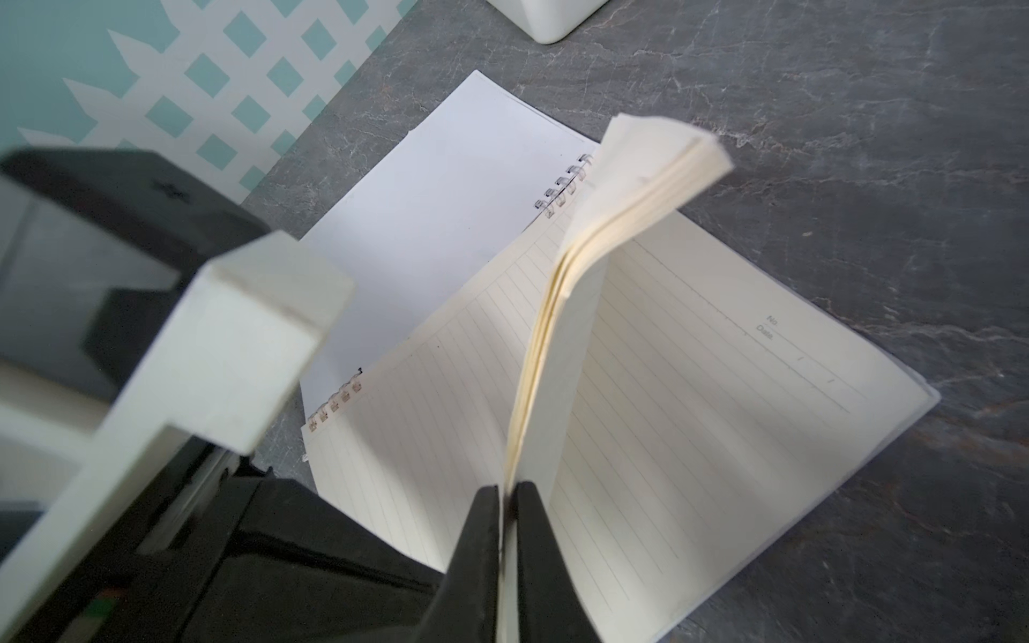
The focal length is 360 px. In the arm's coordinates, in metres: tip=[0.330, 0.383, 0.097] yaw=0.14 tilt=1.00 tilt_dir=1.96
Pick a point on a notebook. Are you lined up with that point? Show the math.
Notebook: pixel (623, 371)
Where the gripper would land if lowered straight down: (568, 518)
Offset right in the picture ≈ 0.032 m
Offset up in the picture ≈ 0.060 m
Picture right, in the arm's axes = (cos(yaw), sin(yaw)) = (cos(0.14), sin(0.14)) = (0.990, 0.140)
Picture up, in the arm's axes = (-sin(yaw), cos(yaw)) = (-0.140, 0.990)
Move = offset right × picture right + offset up × picture up = 0.032 × (0.990, 0.140) + 0.060 × (-0.140, 0.990) = (0.023, 0.064) m
New position = tip + move = (0.330, 0.383) + (0.023, 0.064) = (0.353, 0.447) m
Length of the move = √(0.023² + 0.064²) = 0.068 m
Lined up (within 0.02 m)? 0.068 ≥ 0.02, so no
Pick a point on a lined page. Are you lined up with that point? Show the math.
Lined page: pixel (737, 403)
Where the gripper would land if lowered straight down: (568, 518)
Offset right in the picture ≈ 0.077 m
Offset up in the picture ≈ 0.042 m
Picture right, in the arm's axes = (cos(yaw), sin(yaw)) = (cos(0.14), sin(0.14)) = (0.990, 0.140)
Picture up, in the arm's axes = (-sin(yaw), cos(yaw)) = (-0.140, 0.990)
Move = offset right × picture right + offset up × picture up = 0.077 × (0.990, 0.140) + 0.042 × (-0.140, 0.990) = (0.070, 0.052) m
New position = tip + move = (0.330, 0.383) + (0.070, 0.052) = (0.400, 0.435) m
Length of the move = √(0.070² + 0.052²) = 0.087 m
Lined up (within 0.02 m)? 0.087 ≥ 0.02, so no
